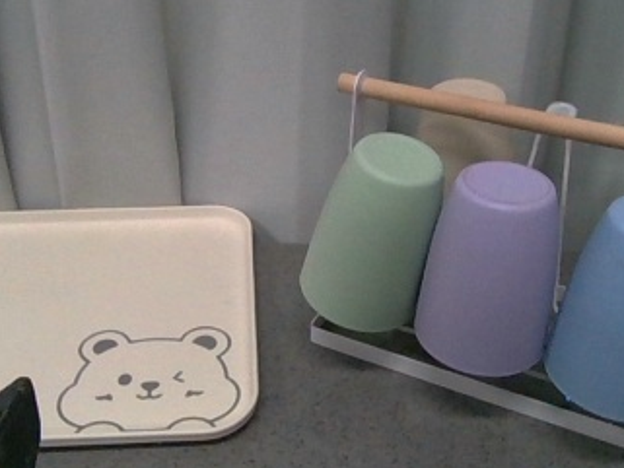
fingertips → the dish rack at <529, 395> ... 16.3 in
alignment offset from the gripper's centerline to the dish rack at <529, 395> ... right 5.8 in and down 10.2 in
